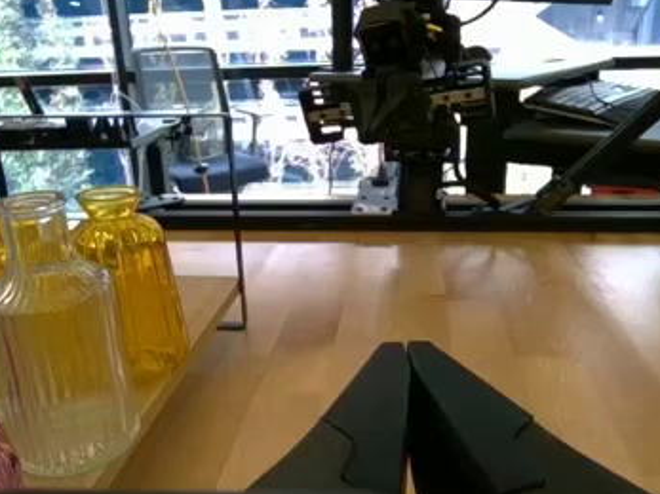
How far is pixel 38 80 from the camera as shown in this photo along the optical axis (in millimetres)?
2675

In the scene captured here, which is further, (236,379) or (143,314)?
(236,379)

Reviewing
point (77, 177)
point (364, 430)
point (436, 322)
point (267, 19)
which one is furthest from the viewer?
point (267, 19)

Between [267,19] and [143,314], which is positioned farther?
[267,19]

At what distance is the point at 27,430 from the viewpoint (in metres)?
0.285

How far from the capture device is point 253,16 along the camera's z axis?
8.819 feet

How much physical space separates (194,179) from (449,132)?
1.957 m

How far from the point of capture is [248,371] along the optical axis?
1.467ft

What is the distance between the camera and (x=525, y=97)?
3.233 feet

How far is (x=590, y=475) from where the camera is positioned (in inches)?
2.38

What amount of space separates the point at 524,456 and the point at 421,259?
578 millimetres

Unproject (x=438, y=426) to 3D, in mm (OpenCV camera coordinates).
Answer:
(14, 23, 79)

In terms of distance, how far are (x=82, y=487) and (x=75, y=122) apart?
1877mm

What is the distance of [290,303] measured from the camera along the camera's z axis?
554 millimetres

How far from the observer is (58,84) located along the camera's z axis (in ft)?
8.900

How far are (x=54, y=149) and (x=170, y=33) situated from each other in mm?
1030

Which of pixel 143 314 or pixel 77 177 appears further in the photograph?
pixel 77 177

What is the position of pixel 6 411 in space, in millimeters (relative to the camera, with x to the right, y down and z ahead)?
(-153, 78, 291)

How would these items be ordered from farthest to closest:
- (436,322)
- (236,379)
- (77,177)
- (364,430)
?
(77,177)
(436,322)
(236,379)
(364,430)

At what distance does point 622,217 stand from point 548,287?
7.79 inches

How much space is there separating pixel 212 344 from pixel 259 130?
2.395 meters

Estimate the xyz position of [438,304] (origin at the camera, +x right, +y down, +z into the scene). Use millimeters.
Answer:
(95, 51, 539)

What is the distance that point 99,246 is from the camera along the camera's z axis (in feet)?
1.093
